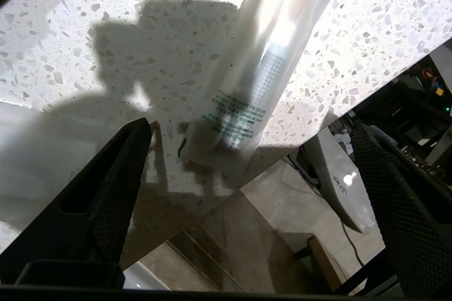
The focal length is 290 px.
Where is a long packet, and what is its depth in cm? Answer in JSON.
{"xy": [283, 6], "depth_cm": 11.4}
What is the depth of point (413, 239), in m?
0.08
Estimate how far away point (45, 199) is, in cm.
13.3
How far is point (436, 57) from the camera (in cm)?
75.8
